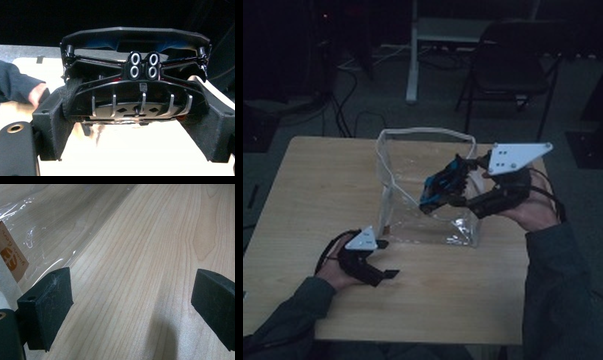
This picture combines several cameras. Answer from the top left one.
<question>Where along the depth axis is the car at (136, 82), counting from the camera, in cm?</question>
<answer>7.0 centimeters</answer>
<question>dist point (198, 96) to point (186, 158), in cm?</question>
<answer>40.3 centimeters</answer>
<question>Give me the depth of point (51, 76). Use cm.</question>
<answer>51.9 centimeters</answer>
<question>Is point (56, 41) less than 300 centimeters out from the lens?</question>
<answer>yes</answer>
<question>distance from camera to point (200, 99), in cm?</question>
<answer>7.7 centimeters</answer>
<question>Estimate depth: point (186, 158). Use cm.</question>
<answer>41.1 centimeters</answer>
